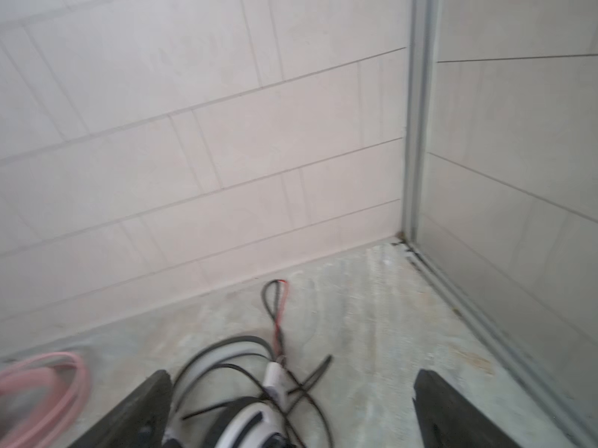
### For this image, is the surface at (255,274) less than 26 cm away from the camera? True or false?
False

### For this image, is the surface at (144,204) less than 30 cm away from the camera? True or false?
False

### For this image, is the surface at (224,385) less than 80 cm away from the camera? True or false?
True

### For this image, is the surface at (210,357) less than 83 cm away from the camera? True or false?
True

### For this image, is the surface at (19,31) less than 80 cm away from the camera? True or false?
True

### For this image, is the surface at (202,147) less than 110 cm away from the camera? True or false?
True

